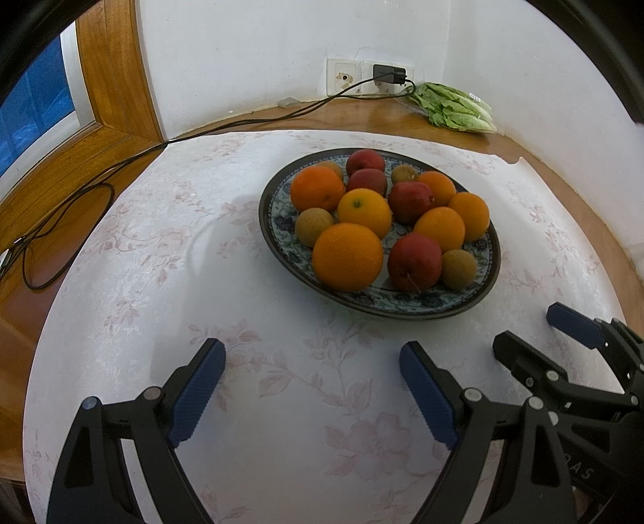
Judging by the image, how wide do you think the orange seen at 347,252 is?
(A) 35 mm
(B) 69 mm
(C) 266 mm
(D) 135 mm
A
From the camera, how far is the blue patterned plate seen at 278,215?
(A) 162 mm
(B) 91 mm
A
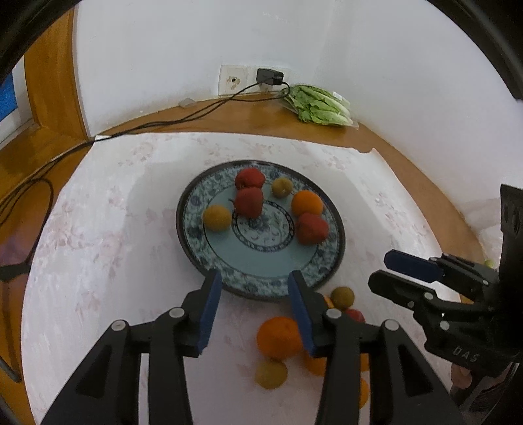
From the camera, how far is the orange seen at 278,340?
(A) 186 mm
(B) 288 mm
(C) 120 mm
C
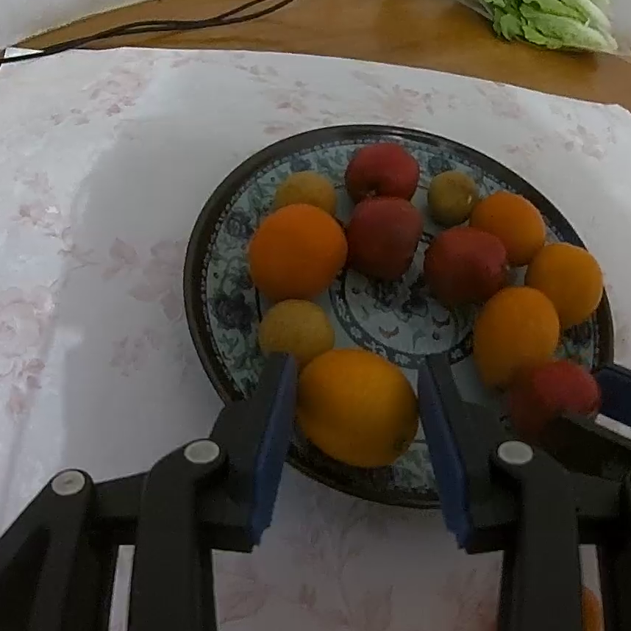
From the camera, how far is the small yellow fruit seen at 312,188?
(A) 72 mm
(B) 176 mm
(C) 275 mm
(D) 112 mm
B
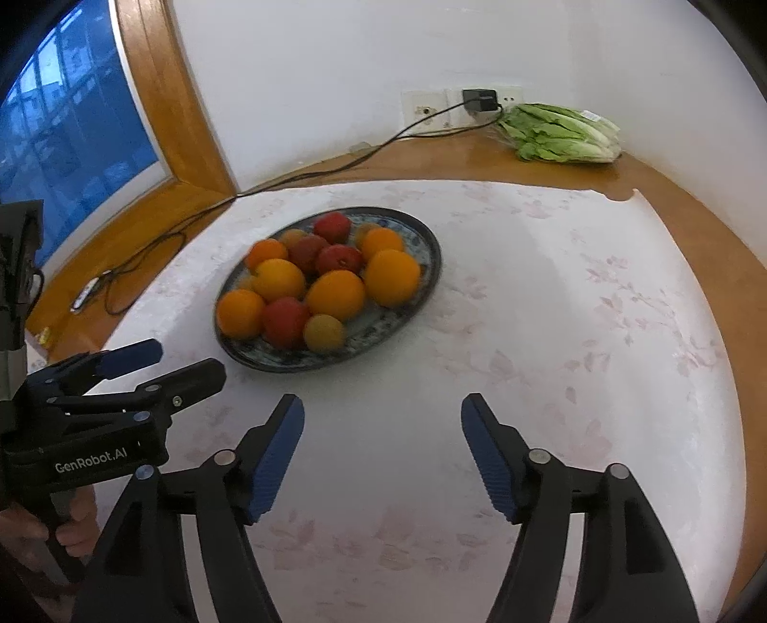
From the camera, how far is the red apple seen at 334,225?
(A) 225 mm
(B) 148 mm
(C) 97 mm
A
